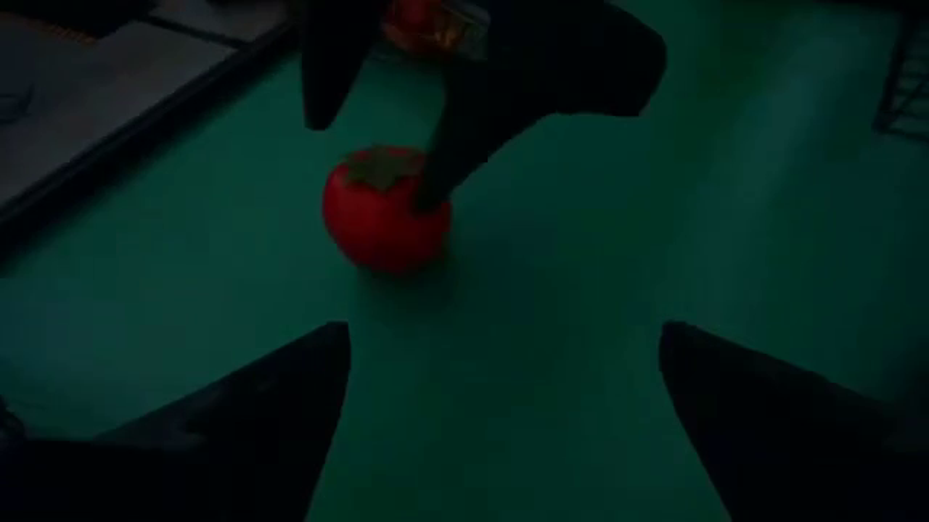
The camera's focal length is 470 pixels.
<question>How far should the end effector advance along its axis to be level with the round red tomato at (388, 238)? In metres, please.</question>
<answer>0.119</answer>
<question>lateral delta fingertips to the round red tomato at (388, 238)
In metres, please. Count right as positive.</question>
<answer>-0.049</answer>
